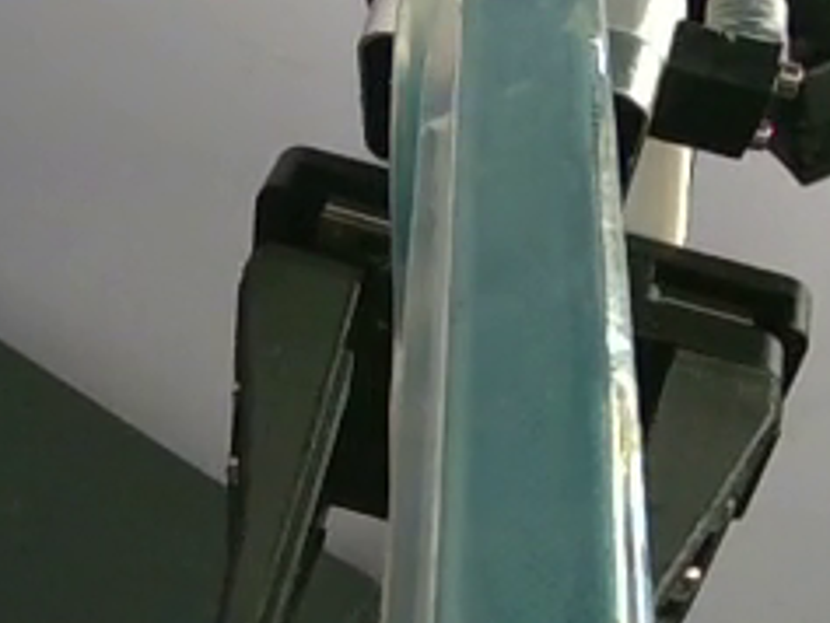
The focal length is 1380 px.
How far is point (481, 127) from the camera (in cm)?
8.1
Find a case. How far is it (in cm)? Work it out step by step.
Position in the image: (516, 516)
Endpoints: (390, 482), (642, 482)
Size in pixels = 642 - 390 = 252 px
Actual size ≈ 1.2 cm
Depth = focal length · actual size / size in pixels = 1380 · 1.2 / 252 = 6.6 cm
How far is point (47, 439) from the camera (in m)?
0.69
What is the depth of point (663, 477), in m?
0.22
